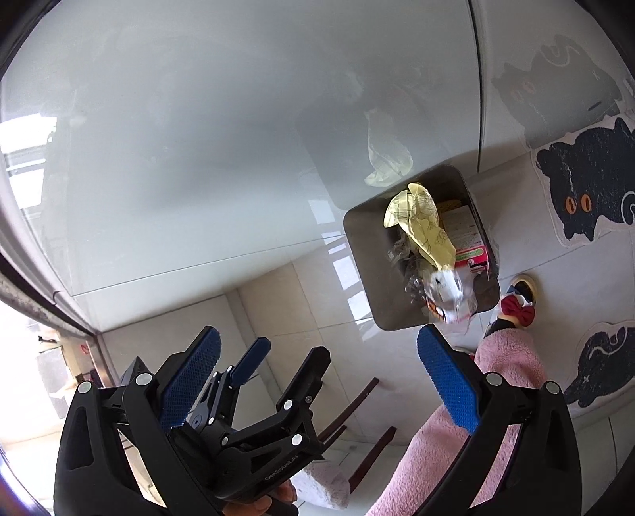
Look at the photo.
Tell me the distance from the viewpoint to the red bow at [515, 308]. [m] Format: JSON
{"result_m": 0.451}

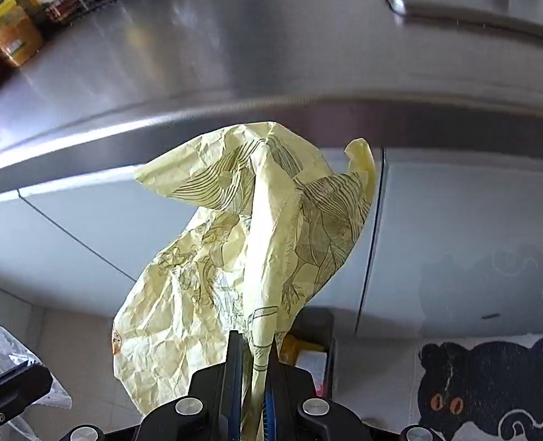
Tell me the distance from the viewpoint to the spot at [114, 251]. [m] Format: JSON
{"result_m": 0.436}

